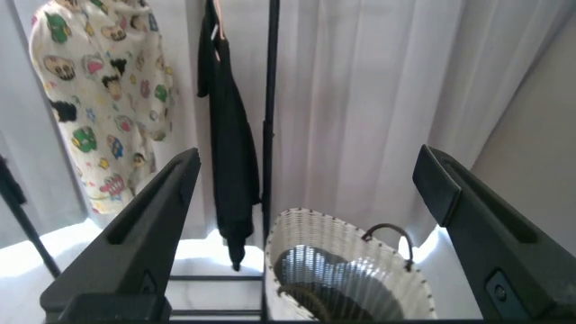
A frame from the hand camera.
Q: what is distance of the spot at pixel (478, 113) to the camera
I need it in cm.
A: 104.5 centimetres.
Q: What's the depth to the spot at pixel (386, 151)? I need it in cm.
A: That's 101.0 centimetres.
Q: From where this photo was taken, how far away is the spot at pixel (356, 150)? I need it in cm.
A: I'd say 100.4 centimetres.
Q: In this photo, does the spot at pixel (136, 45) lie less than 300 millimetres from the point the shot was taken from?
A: no
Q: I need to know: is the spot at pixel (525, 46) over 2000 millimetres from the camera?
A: no
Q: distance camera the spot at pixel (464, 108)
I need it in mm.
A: 1011 millimetres or so.
